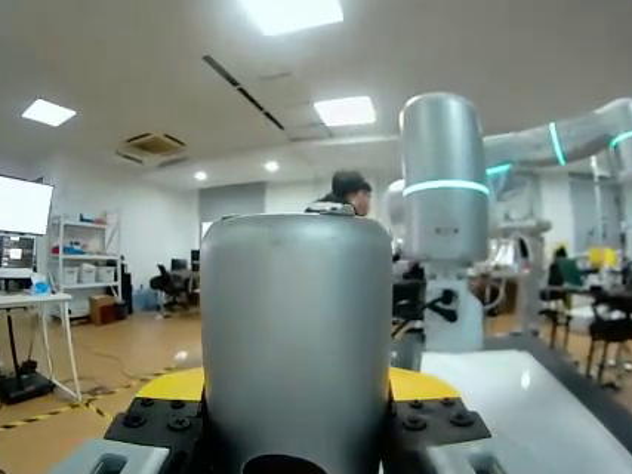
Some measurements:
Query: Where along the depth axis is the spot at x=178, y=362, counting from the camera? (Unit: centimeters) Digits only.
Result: 254.8
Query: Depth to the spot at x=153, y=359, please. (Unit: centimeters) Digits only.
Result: 253.3
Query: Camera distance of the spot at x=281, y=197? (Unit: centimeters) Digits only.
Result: 545.3
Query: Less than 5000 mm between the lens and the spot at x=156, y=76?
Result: yes
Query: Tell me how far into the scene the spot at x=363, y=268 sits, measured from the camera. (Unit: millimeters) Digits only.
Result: 72
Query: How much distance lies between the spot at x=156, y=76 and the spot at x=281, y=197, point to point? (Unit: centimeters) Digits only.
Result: 332.9
